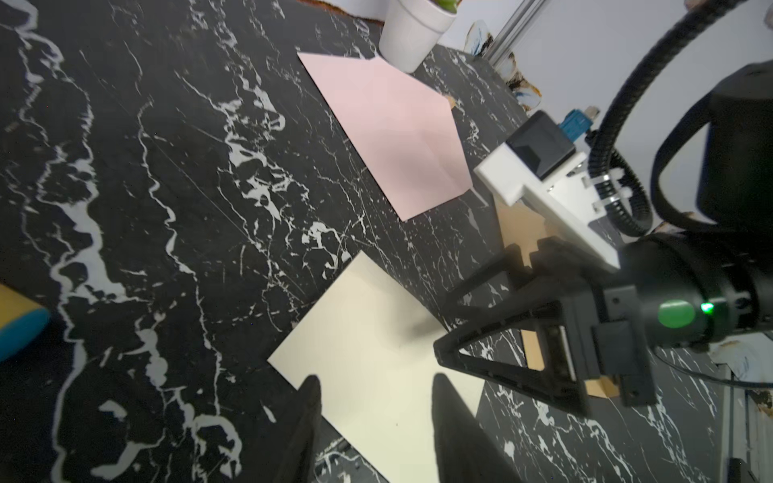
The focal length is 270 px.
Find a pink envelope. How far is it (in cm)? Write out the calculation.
Position in the image: (395, 119)
Opposite edges: (361, 59), (448, 200)
Size in the image = sqrt((448 - 361)**2 + (200 - 59)**2) = 166 px
True size ~ 21.2 cm
Distance from the camera = focal length * true size / size in the image = 270 * 21.2 / 166 = 34.5 cm
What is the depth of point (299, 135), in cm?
25.2
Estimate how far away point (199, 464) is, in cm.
12.9
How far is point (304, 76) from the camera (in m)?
0.295
